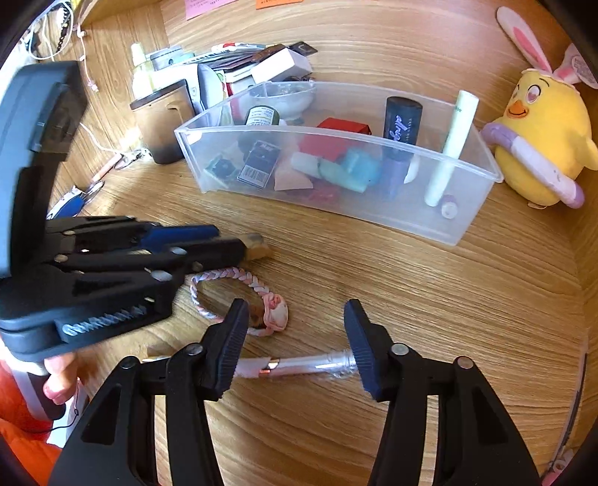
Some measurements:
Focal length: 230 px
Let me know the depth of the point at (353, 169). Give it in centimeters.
around 14.5 centimeters

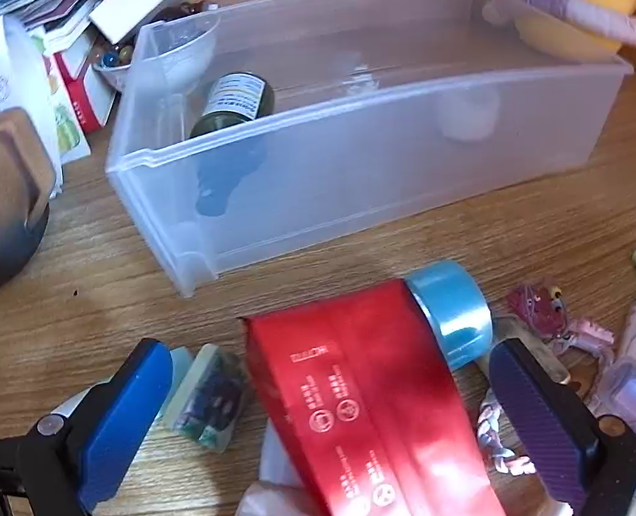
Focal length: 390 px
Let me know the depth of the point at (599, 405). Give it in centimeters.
around 11.3 centimeters

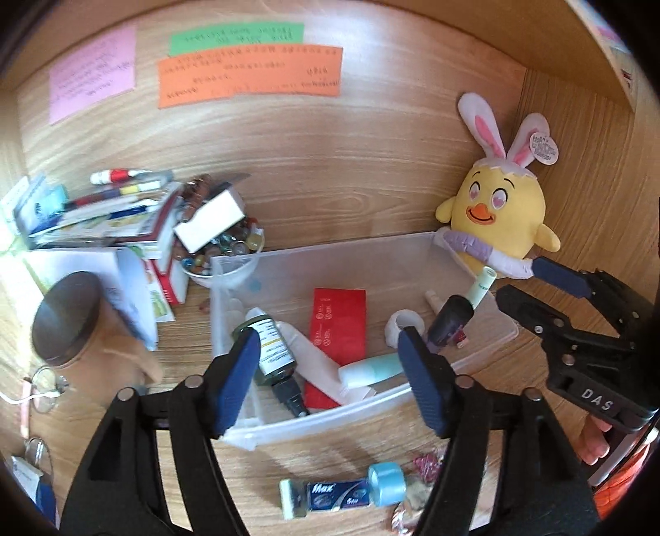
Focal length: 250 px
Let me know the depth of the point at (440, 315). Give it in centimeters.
around 19.2 centimeters

